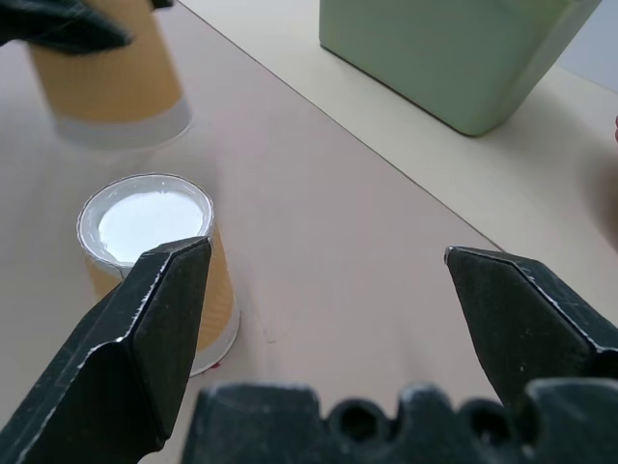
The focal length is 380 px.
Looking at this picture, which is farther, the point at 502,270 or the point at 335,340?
the point at 335,340

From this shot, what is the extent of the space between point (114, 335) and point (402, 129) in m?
0.374

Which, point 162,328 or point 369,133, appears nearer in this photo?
point 162,328

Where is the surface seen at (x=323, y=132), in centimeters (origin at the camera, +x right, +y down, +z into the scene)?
(1.8, -9.4, 36.6)

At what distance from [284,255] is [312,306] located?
1.67 inches

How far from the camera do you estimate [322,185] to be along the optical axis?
31.2 centimetres

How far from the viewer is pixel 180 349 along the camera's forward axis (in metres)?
0.074

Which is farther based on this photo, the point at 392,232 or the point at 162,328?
the point at 392,232

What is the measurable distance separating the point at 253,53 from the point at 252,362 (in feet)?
1.286

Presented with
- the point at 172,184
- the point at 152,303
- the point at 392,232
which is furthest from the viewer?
the point at 392,232

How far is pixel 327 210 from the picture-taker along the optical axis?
0.292 metres

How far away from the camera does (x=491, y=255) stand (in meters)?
0.084

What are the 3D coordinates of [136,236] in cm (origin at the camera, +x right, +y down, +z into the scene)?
(-6.8, 0.2, 15.4)

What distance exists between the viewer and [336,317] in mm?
229

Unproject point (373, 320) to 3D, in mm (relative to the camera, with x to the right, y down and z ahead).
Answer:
(42, 54, 230)

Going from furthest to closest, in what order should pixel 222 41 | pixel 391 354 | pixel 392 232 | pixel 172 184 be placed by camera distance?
pixel 222 41 → pixel 392 232 → pixel 391 354 → pixel 172 184

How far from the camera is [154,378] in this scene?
6.2cm

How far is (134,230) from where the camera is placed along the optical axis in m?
0.156

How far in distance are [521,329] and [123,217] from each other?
0.484 ft

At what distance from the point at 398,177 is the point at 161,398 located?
0.297m

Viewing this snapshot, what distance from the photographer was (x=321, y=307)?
0.761 ft

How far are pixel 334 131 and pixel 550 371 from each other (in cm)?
32.9

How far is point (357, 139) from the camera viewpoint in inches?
14.37
